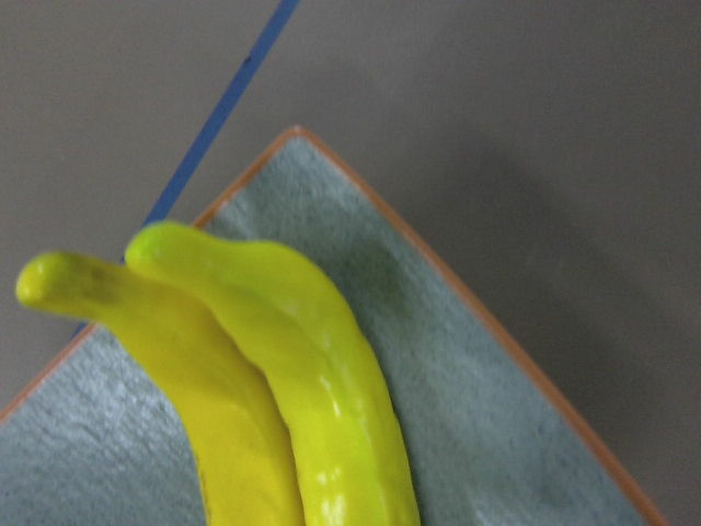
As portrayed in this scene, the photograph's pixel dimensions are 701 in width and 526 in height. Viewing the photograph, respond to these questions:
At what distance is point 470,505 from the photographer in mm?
163

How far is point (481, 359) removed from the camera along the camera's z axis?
16.9cm

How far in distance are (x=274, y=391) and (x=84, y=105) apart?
9.32 inches

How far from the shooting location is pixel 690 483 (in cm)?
20.0

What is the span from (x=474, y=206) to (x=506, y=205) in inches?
0.56

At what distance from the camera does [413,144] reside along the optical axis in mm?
249

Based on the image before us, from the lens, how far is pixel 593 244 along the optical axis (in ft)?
0.728

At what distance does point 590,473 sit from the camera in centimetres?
15.5

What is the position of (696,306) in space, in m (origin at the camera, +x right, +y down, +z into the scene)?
(0.143, 0.017, 0.209)

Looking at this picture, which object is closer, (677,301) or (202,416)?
(202,416)

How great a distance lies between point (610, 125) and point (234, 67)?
194 millimetres

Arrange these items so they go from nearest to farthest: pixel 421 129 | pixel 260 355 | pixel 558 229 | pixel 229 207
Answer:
pixel 260 355 → pixel 229 207 → pixel 558 229 → pixel 421 129

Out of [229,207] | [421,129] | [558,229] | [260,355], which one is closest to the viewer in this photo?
[260,355]

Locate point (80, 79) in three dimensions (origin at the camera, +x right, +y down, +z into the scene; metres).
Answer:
(-0.164, -0.113, 0.308)

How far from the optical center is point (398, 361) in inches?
6.91

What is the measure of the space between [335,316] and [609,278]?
0.421 ft

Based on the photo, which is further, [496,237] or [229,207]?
[496,237]

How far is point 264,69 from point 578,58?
15.8 cm

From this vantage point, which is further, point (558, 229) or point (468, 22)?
point (468, 22)

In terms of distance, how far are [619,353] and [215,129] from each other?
0.744 ft

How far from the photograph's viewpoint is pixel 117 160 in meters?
0.292

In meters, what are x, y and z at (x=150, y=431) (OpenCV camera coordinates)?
(-0.081, 0.067, 0.206)

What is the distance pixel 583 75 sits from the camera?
23.3 centimetres
